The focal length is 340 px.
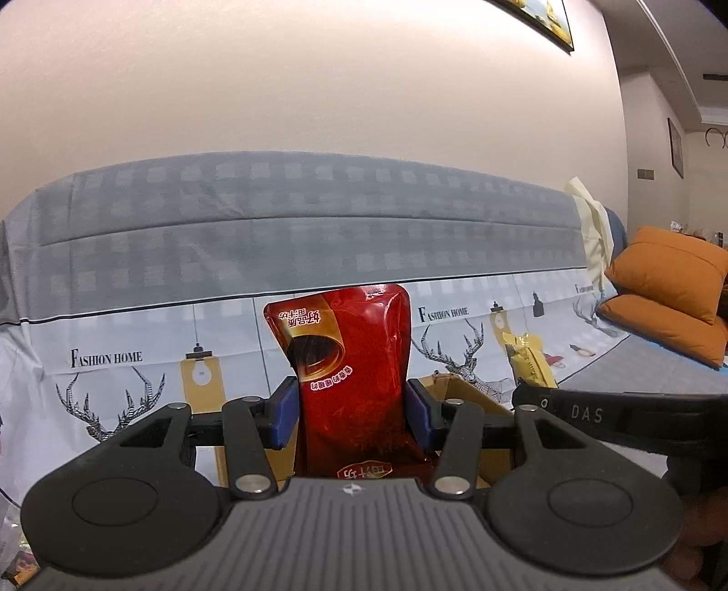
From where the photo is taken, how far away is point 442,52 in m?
0.79

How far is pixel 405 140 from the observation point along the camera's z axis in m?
0.78

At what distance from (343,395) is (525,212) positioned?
2.850ft

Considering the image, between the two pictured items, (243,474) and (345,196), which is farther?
(345,196)

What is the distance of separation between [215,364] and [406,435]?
1.322 ft

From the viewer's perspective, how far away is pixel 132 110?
20.22 inches

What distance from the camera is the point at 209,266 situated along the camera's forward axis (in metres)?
0.50

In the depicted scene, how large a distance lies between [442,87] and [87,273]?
96.8 cm

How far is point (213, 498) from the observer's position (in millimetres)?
53

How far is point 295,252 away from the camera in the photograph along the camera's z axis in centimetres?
55.6

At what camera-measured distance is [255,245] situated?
0.53m

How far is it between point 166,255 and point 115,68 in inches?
19.90

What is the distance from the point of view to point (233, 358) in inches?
18.98

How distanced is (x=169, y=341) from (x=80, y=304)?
170 mm

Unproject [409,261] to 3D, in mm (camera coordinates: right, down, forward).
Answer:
(105, -85, 650)

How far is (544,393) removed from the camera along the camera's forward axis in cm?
19.2

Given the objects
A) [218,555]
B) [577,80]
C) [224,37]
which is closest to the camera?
[218,555]

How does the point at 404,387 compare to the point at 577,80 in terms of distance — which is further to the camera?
the point at 577,80

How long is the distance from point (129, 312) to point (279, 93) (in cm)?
55.5

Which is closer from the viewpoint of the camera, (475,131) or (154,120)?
(154,120)

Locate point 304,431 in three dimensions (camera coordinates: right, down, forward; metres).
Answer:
(-0.021, 0.053, 0.135)

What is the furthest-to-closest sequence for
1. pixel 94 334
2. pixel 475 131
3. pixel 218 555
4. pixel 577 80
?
pixel 577 80 > pixel 475 131 > pixel 94 334 > pixel 218 555

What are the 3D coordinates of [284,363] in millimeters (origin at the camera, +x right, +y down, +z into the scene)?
(-108, 89, 507)
